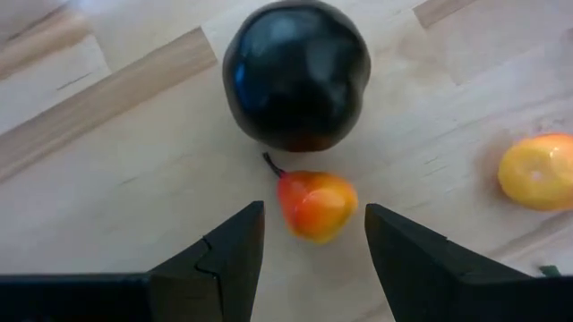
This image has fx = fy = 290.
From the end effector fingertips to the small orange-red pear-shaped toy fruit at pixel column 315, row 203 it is 0.5 cm.
